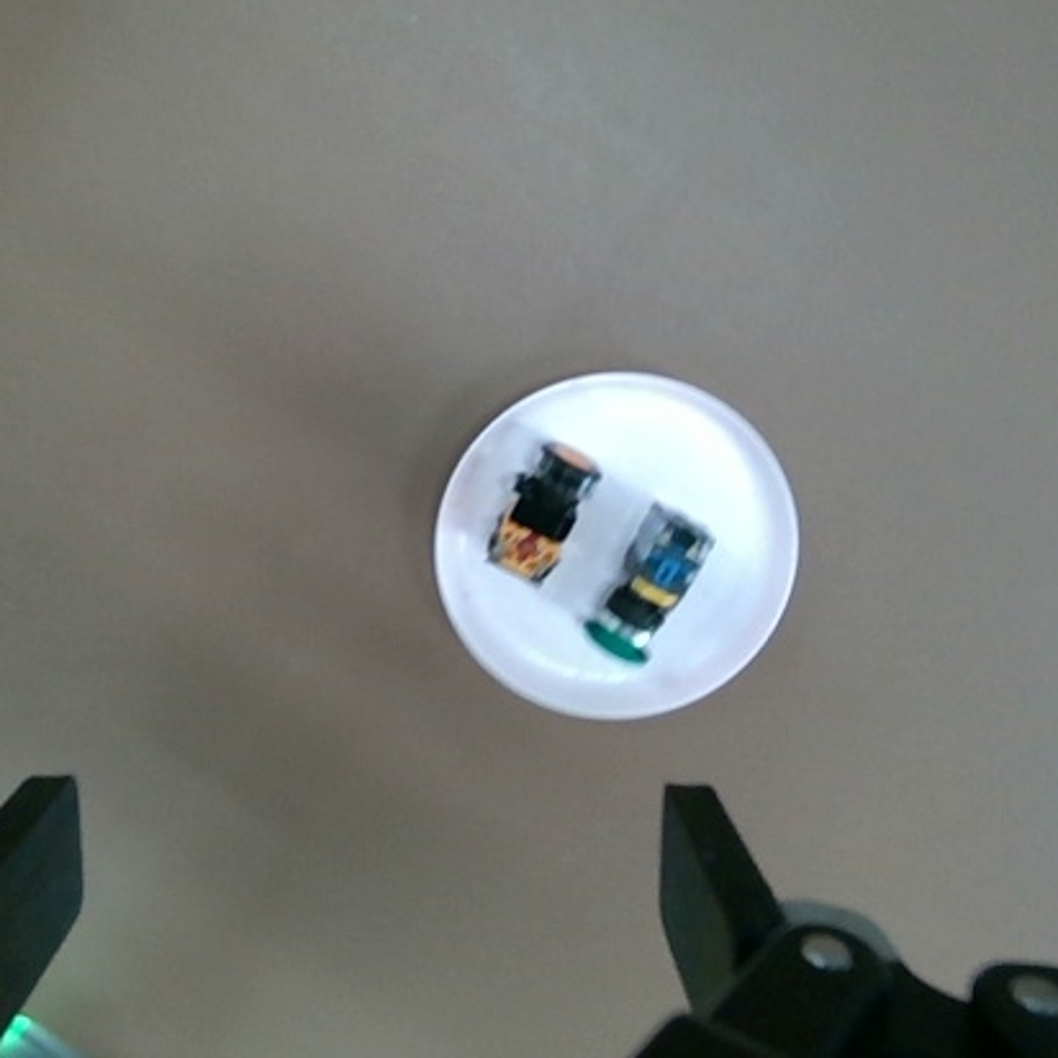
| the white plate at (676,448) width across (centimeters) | 19 |
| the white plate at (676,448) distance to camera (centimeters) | 51 |
